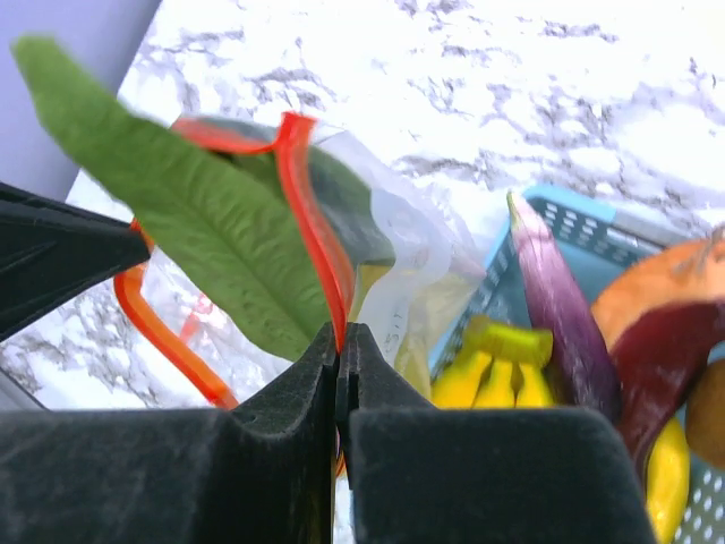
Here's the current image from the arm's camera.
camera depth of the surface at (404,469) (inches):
1.2
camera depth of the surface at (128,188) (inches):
5.8
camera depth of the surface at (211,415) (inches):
1.3
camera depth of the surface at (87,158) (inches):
5.3
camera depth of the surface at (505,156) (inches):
16.6
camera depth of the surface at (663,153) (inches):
14.8
